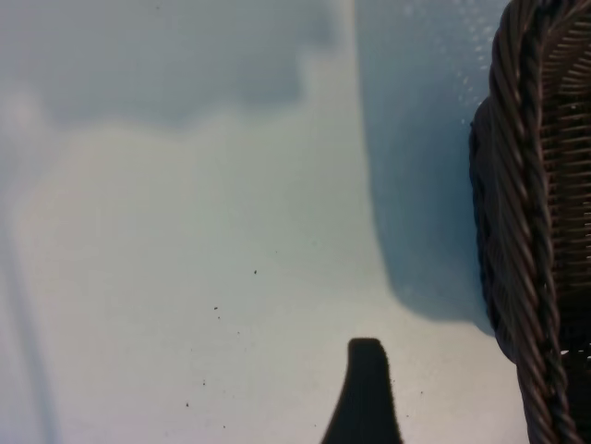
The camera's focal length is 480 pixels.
Out of point column 540, row 154 and point column 485, row 151, the one further from the camera is point column 485, row 151.
Judging by eye, point column 482, row 22 is 29.2 cm from the camera.
In camera coordinates, point column 199, row 71 has a depth of 27.1 cm.
The scene depth at point column 185, row 101 is 27.0 cm.
